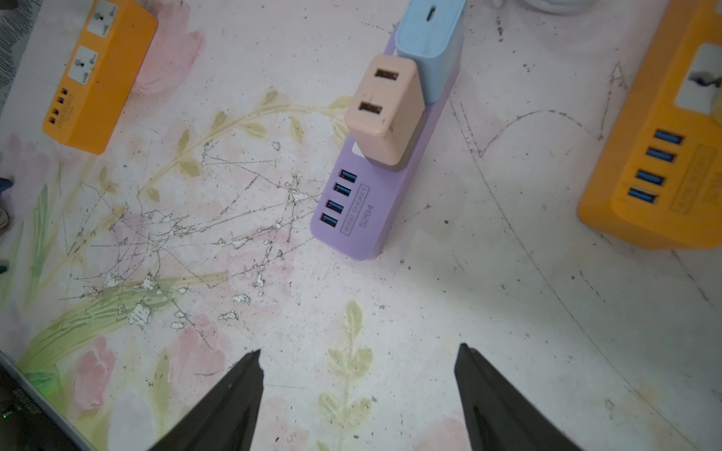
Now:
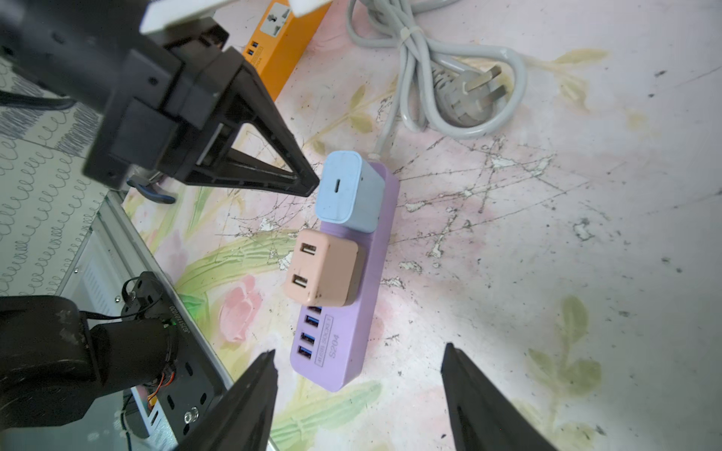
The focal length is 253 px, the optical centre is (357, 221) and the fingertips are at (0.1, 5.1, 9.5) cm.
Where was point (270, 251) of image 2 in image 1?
[118, 307]
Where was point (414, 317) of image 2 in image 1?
[247, 343]
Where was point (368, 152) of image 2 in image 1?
[197, 197]
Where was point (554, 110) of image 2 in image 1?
[331, 148]
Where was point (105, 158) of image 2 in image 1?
out of view
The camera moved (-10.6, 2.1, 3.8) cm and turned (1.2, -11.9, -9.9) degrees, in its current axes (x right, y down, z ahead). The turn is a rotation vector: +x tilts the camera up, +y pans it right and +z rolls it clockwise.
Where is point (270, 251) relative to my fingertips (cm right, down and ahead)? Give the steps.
In image 1: (118, 307)
Lens distortion: small
With the camera's turn undone = (118, 307) rotated by (-1.2, 11.9, 9.9) degrees = (192, 267)
Parallax in x = 192 - 270 = -78 px
Pixels from centre = 192 - 357 = -165 px
Depth = (focal length * move right - pixels from centre * move ahead) / parallax = (253 * (-10.6) - (-165) * 3.8) / (-78) = (-2681.8 - (-627)) / (-78) = -2054.8 / (-78) = 26.3 cm
Right of the camera: about -9.0 cm
Down from the camera: about 2.9 cm
From the fingertips = (right, down, depth) - fingertips = (-9.0, 2.9, 26.3) - (0.1, 5.1, 9.5) = (-9.1, -2.2, 16.8) cm
Would the fingertips close on that exact spot? no
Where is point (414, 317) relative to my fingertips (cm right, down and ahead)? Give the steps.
In image 1: (247, 343)
Lens distortion: small
With the camera's turn undone = (247, 343) rotated by (-1.2, 11.9, 9.9) degrees = (286, 325)
Parallax in x = 286 - 414 = -128 px
Pixels from centre = 286 - 357 = -71 px
Depth = (focal length * move right - pixels from centre * move ahead) / parallax = (253 * (-10.6) - (-71) * 3.8) / (-128) = (-2681.8 - (-269.8)) / (-128) = -2412 / (-128) = 18.8 cm
Right of the camera: about 4.2 cm
Down from the camera: about 6.7 cm
From the fingertips = (right, down, depth) - fingertips = (4.2, 6.7, 18.8) - (0.1, 5.1, 9.5) = (4.1, 1.6, 9.3) cm
Would the fingertips close on that exact spot? no
